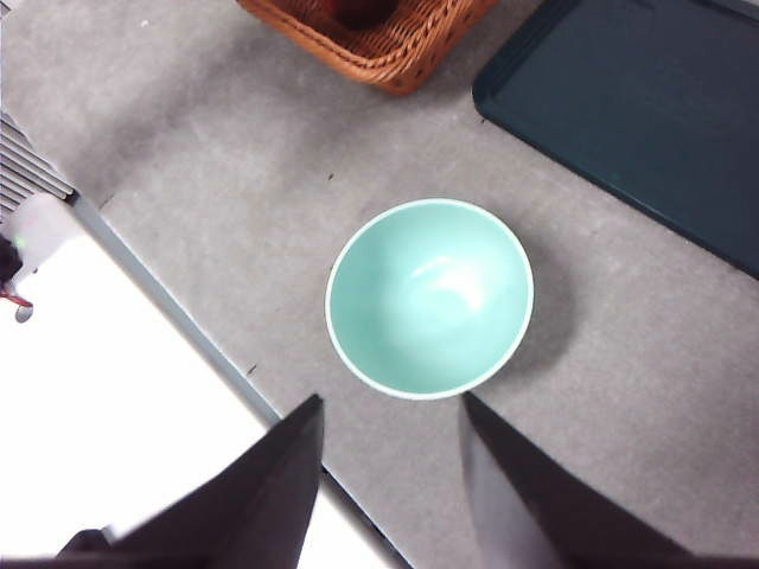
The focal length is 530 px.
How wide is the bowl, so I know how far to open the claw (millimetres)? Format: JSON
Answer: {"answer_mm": 124}
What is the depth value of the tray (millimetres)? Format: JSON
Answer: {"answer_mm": 359}
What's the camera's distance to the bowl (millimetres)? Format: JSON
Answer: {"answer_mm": 357}
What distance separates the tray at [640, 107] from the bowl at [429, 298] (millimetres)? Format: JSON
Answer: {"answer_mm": 190}
